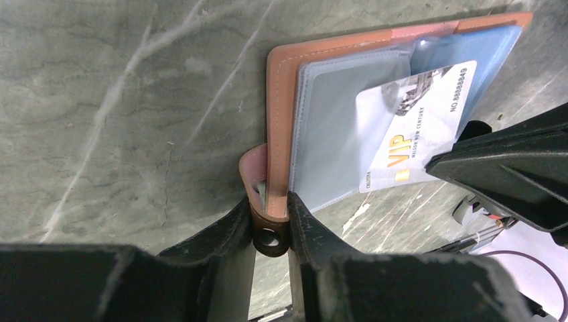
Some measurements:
**Question:** Suppose the picture is reflected across a vertical line. Would the pale vip card at (429,95) then sit to the left or right of the leather at (265,162)?
**Answer:** Left.

**Question:** If objects are stored in an array ordered by image column, with index 0 at the left, which gets index 0: the leather at (265,162) or the pale vip card at (429,95)?
**Answer:** The leather.

